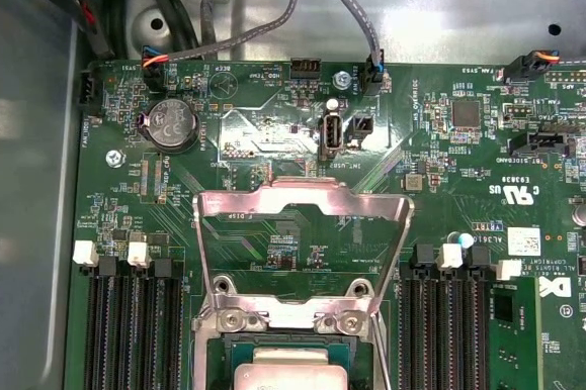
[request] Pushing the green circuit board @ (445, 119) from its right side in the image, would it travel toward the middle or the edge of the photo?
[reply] The middle.
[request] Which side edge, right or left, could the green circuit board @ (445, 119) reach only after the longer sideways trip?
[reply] Left.
